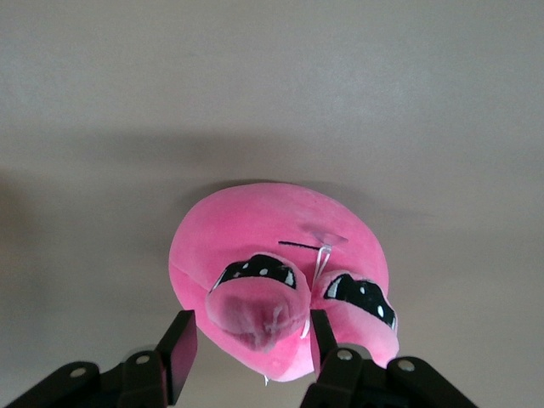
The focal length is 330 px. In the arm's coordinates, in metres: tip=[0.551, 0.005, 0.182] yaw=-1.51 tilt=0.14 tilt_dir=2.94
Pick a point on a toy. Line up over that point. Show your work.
Toy: at (263, 252)
Going straight down, the gripper lands at: (252, 325)
Offset right in the image ~ 0.003 m
Offset up in the image ~ 0.021 m
Image right, in the arm's axes = (cos(yaw), sin(yaw)) = (cos(-1.51), sin(-1.51)) = (0.061, -0.998)
Image up, in the arm's axes = (-sin(yaw), cos(yaw)) = (0.998, 0.061)
Move = offset right * image right + offset up * image up = 0.003 * (0.061, -0.998) + 0.021 * (0.998, 0.061) = (0.021, -0.002) m
Goal = tip + move = (0.551, 0.005) + (0.021, -0.002) = (0.572, 0.003) m
Distance to move = sqrt(0.021**2 + (-0.002)**2) = 0.021 m
Already lined up (within 0.02 m)? 0.021 >= 0.02, so no
